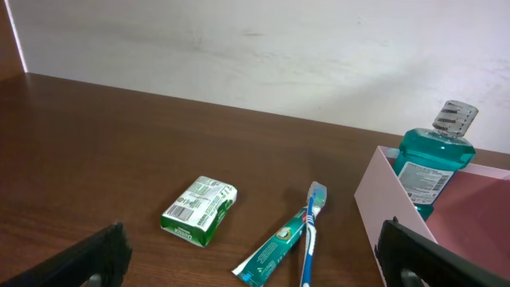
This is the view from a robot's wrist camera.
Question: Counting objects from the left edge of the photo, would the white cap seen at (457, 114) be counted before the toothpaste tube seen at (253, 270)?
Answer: no

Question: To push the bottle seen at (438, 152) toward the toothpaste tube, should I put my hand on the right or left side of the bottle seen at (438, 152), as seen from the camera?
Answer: right

